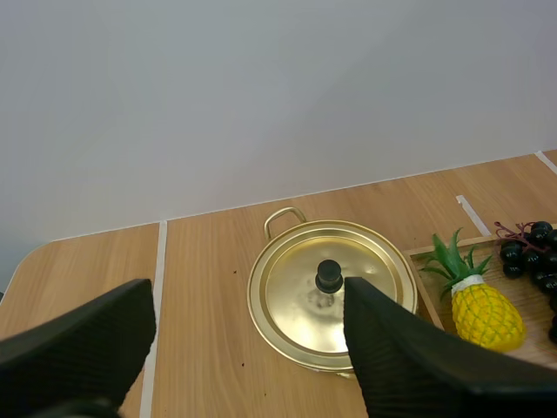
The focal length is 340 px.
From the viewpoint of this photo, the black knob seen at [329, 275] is 32 centimetres away.
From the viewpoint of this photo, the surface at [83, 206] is 48 centimetres away.
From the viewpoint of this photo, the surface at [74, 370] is 8 centimetres away.
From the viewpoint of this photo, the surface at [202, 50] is 35 centimetres away.
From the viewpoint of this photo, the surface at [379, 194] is 52 centimetres away.
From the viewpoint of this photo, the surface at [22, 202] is 46 centimetres away.
